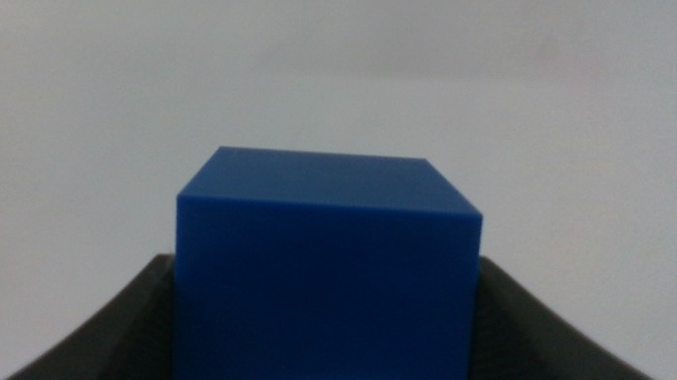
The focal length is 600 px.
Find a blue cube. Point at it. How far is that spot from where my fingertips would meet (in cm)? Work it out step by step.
Where the fingertips would meet: at (316, 299), depth ≈ 11.9 cm
Blue cube: at (328, 238), depth ≈ 11.1 cm
Forward = object depth - fingertip depth = 11.1 - 11.9 = -0.8 cm
Right of the fingertips ≈ 0.2 cm
Down from the fingertips ≈ -1.3 cm
Straight-line distance = √(forward² + right² + down²) = √((-0.8)² + 0.2² + (-1.3)²) = 1.5 cm
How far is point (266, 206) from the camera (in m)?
0.110
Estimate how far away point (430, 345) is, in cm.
11.0
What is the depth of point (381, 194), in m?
0.122
